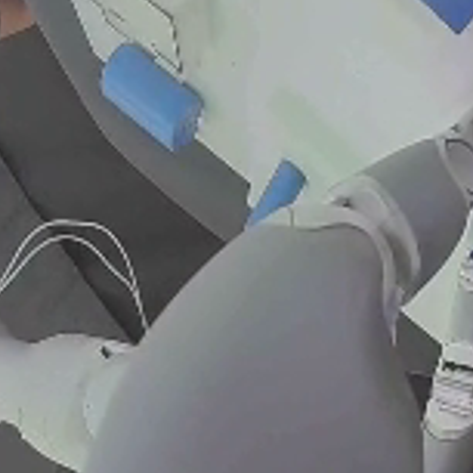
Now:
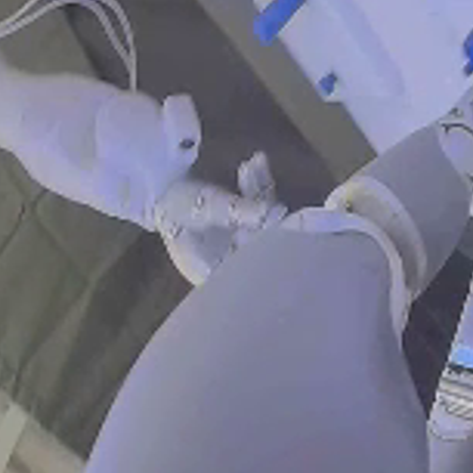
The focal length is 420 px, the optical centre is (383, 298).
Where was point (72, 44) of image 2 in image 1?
[87, 297]
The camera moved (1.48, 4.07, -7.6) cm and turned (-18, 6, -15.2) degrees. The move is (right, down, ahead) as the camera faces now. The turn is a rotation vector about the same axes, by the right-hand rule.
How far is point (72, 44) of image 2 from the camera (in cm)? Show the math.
Match in image 1: (87, 297)
Lens distortion: too large to triangulate
Depth by eye ≈ 109.8 cm
